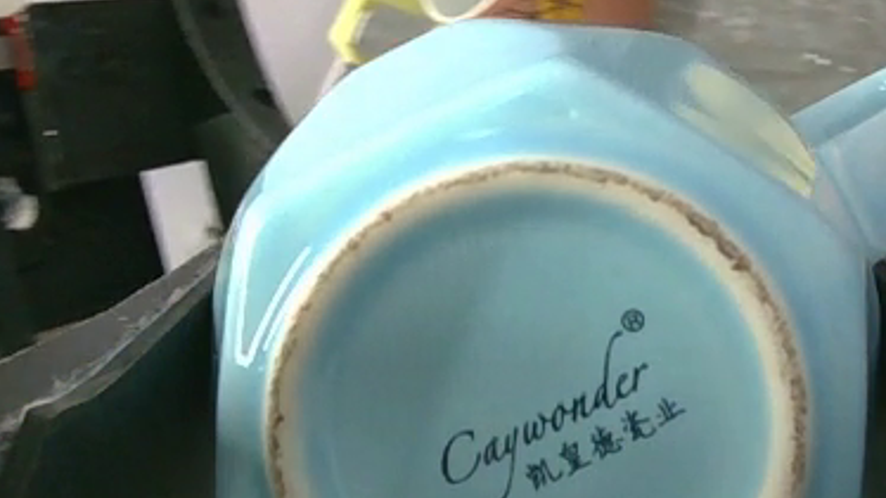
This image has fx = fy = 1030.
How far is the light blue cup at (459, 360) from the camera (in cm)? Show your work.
Physical size: about 6.0 cm
Edge pixels: (218, 346), (866, 385)
Size in pixels = sqrt((866 - 218)^2 + (385 - 346)^2) = 649 px
Distance from the camera = focal length * physical size / size in pixels = 1030 * 6.0 / 649 = 9.5 cm
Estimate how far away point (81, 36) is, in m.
0.265
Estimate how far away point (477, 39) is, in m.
0.106
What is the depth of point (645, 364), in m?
0.090
